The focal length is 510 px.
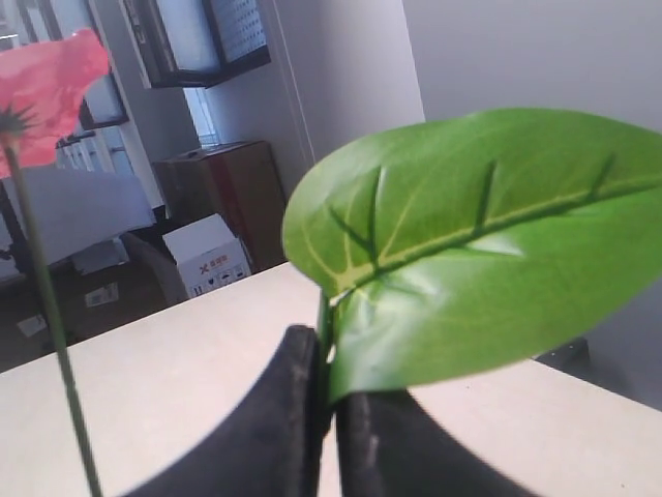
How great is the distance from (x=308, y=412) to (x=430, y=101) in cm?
83.9

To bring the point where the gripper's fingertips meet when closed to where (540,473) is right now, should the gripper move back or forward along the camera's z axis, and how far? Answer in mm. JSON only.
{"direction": "forward", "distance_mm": 231}

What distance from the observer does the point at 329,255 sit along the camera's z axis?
0.101 meters

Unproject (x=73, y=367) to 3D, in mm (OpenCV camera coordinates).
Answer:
(-376, 203, 756)

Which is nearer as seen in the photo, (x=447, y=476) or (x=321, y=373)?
(x=447, y=476)

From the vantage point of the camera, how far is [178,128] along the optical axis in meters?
3.065

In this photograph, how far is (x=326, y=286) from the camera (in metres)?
0.101

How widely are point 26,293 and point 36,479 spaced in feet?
6.125

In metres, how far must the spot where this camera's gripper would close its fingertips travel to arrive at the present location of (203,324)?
0.708

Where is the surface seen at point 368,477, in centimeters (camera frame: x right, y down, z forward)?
(0.5, 3.0, 6.2)

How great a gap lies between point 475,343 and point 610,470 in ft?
1.086

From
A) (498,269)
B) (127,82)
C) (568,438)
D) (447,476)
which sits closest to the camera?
(447,476)

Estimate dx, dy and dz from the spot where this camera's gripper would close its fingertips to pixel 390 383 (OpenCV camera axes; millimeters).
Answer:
(11, -6, -36)

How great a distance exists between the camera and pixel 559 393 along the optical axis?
1.402ft

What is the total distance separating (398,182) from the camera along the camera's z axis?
0.099 meters

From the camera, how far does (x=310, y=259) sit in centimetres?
10.2

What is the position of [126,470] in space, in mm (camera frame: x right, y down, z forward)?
(-190, 226, 481)

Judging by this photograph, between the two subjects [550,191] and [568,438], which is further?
[568,438]

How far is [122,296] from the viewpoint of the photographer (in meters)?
2.231

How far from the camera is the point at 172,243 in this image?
203.2 cm

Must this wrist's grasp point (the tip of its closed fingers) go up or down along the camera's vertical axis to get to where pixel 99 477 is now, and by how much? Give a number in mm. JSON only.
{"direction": "down", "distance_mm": 199}

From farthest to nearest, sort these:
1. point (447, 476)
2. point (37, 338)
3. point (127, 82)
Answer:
point (127, 82), point (37, 338), point (447, 476)

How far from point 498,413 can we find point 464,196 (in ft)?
1.243

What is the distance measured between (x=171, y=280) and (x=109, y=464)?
1.630 m

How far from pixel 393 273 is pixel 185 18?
2.565 m

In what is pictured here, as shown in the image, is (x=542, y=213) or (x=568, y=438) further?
(x=568, y=438)

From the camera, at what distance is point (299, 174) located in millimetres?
2108
